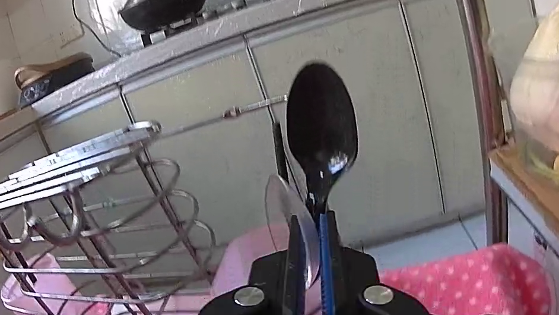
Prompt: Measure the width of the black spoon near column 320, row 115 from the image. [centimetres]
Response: Something like 3 cm.

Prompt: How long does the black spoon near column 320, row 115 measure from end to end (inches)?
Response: That's around 2 in.

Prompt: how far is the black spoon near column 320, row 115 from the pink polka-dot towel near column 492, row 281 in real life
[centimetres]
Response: It comes to 23 cm.

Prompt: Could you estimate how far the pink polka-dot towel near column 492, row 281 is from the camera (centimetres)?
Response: Maybe 27 cm.

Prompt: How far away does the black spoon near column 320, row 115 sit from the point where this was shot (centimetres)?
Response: It's about 16 cm away.

